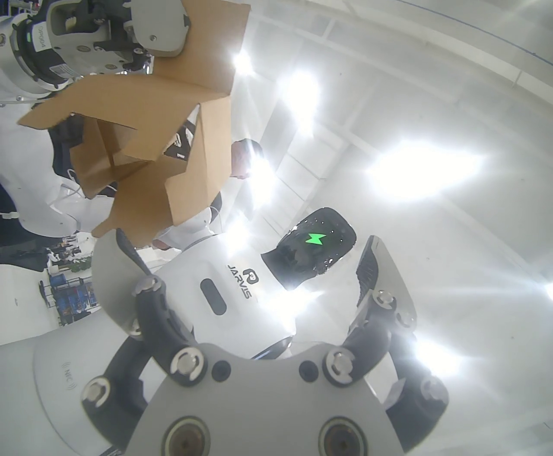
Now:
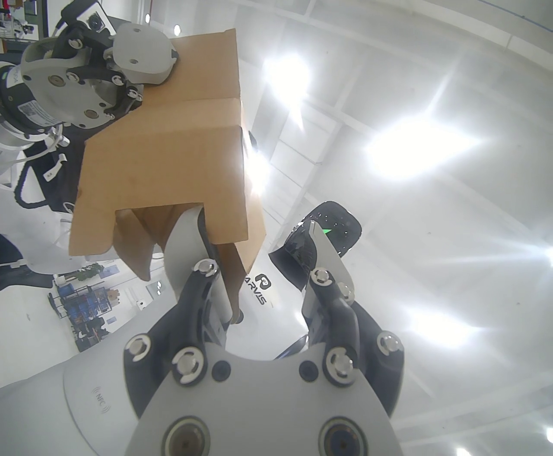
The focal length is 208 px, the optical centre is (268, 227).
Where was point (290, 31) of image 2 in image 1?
[306, 50]
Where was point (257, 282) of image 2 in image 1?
[245, 276]
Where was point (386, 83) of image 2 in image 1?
[395, 108]
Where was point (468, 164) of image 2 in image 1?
[469, 192]
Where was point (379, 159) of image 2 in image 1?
[382, 180]
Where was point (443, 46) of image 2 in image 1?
[453, 76]
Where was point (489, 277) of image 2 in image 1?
[484, 308]
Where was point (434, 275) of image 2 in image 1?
[429, 301]
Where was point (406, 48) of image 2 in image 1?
[417, 75]
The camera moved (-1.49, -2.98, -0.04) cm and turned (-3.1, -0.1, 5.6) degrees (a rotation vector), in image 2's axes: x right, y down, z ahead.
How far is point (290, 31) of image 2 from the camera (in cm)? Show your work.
Same point in image 1: (306, 50)
Lens distortion: too large to triangulate
Estimated depth: about 398.5 cm
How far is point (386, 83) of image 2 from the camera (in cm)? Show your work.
Same point in image 1: (395, 108)
Lens distortion: too large to triangulate
Estimated depth: about 340.8 cm
